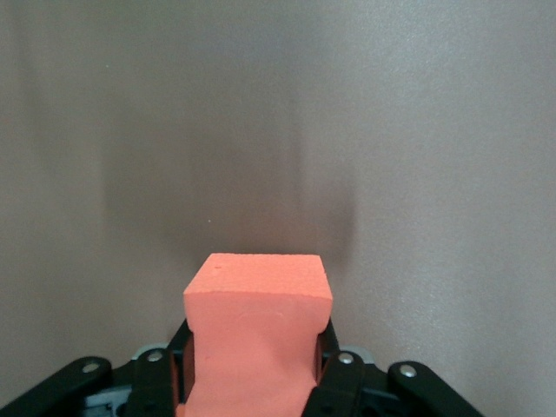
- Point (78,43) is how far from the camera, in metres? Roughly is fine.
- Roughly 0.20 m from the viewpoint.
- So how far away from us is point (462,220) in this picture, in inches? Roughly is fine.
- It's about 7 in away.
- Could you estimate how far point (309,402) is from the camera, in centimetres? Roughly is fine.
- Maybe 9 cm.
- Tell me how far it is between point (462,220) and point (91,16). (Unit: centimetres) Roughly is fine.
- My estimate is 24 cm.
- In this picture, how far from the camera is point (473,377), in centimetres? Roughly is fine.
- Looks like 18 cm.
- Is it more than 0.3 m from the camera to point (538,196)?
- No
